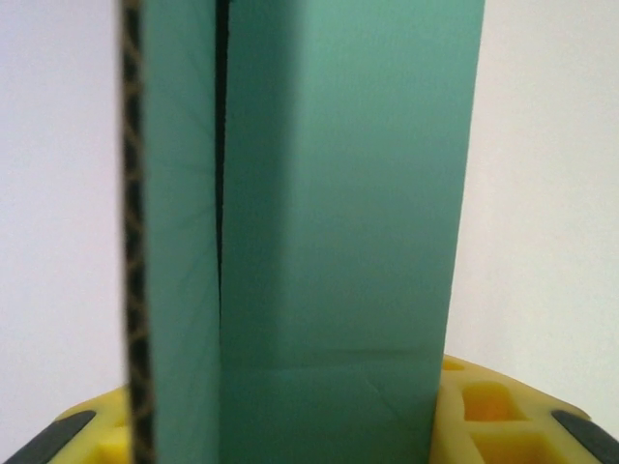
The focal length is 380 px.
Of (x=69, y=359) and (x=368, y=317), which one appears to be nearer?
(x=368, y=317)

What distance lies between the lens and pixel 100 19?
0.898ft

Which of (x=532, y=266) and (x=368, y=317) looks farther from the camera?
(x=532, y=266)

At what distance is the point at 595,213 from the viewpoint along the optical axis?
20.7cm

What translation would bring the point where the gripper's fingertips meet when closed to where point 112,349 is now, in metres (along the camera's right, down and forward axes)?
(-0.141, 0.050, 0.178)

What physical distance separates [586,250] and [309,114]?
0.697 feet

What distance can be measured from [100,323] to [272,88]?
0.272 metres

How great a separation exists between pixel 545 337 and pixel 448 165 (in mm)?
192

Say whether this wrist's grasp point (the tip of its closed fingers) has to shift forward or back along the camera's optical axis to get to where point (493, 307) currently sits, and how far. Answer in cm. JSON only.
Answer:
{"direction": "forward", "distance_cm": 13.7}

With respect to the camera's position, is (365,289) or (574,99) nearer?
(365,289)

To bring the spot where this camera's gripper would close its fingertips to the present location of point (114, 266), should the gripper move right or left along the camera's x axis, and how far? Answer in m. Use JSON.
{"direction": "left", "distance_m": 0.140}

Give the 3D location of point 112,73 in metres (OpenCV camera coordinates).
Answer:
(-0.141, -0.115, 0.273)

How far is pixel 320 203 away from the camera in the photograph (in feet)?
0.200

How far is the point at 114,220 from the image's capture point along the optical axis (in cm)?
27.2

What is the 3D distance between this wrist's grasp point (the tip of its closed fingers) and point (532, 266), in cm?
18.4

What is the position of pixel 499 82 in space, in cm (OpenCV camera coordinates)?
(14.1, -10.9, 27.5)

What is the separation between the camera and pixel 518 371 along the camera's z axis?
210mm

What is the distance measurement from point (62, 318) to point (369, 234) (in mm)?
289

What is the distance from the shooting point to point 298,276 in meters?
0.062

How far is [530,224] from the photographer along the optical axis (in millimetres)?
230

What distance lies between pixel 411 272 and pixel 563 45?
0.272m

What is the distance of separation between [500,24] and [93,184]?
32.8 centimetres

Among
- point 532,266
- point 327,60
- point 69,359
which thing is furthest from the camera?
point 69,359

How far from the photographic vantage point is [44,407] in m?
0.273

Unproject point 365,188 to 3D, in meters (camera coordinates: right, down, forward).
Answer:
(0.009, -0.007, 0.061)

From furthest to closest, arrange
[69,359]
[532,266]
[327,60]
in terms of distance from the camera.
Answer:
1. [69,359]
2. [532,266]
3. [327,60]

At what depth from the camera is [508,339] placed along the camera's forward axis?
21.9 centimetres
